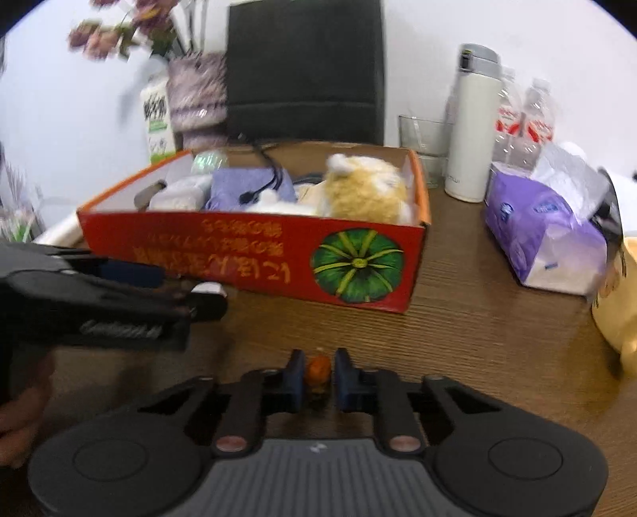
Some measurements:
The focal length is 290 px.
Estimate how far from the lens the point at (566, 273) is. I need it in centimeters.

19.9

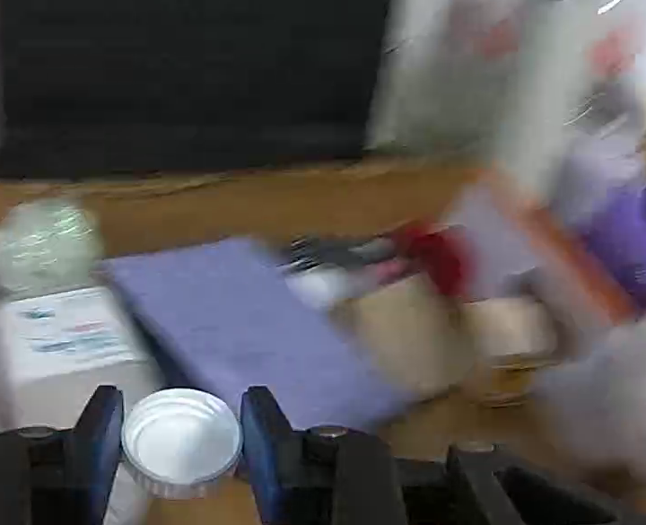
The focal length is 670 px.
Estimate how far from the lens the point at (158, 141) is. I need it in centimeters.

42.5

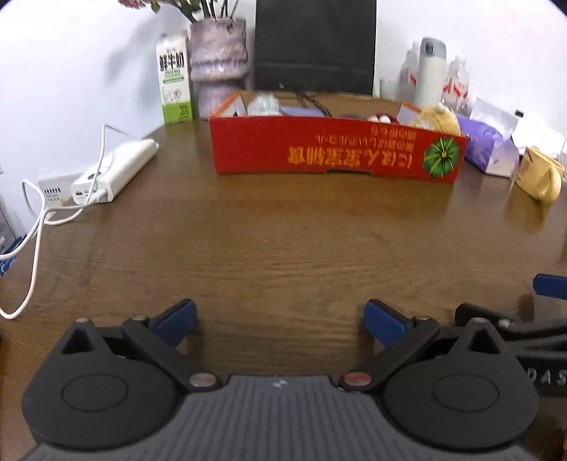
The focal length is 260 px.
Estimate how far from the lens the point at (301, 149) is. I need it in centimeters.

28.1

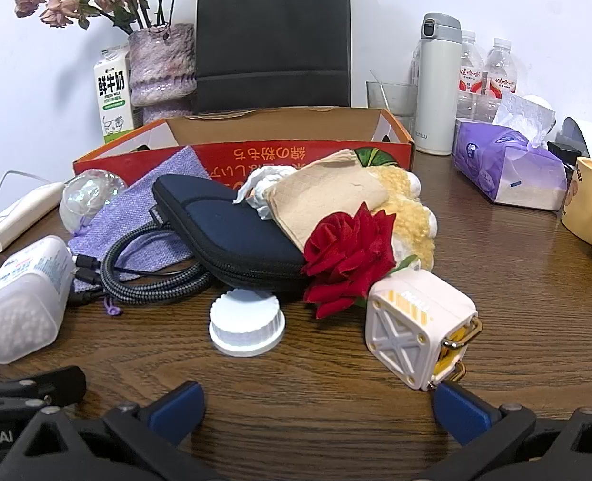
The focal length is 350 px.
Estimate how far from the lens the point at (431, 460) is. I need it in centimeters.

11.5

